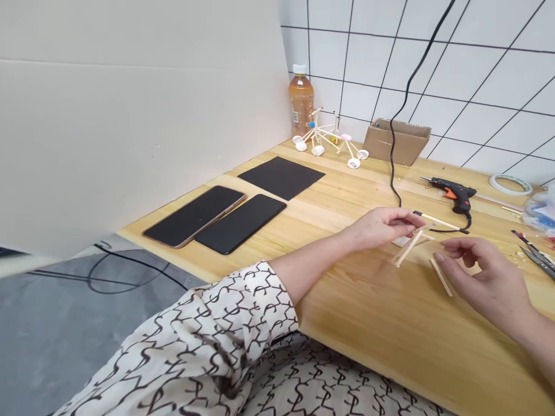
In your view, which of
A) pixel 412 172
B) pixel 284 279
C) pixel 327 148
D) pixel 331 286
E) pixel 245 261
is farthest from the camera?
pixel 327 148

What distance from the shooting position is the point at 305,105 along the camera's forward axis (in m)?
0.45

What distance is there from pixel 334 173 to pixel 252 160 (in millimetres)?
220

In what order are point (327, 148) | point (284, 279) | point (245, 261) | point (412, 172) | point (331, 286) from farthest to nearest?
point (327, 148) > point (412, 172) > point (245, 261) > point (331, 286) > point (284, 279)

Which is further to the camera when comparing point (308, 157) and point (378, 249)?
point (308, 157)

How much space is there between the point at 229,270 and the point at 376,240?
223mm

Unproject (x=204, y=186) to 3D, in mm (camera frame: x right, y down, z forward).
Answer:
(-148, -61, 450)

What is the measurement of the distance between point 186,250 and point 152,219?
108 mm

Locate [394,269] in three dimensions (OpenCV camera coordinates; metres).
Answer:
(0.177, 0.128, 0.242)

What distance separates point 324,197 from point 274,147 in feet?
0.89

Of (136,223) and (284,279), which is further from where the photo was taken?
(136,223)

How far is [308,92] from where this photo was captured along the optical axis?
16.87 inches

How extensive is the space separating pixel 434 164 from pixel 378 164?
0.17 metres

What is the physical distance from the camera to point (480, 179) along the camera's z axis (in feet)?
1.11

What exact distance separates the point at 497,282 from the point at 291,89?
0.60m

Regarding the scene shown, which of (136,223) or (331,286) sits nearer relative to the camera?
(331,286)

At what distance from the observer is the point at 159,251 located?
35.0 cm

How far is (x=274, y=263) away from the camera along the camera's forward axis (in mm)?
227

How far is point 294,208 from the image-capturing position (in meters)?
0.37

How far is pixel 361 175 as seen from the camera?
410 mm

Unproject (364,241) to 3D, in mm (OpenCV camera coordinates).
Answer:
(103, 54, 200)

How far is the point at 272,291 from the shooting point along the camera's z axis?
0.676 feet

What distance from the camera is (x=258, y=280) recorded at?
21.4cm
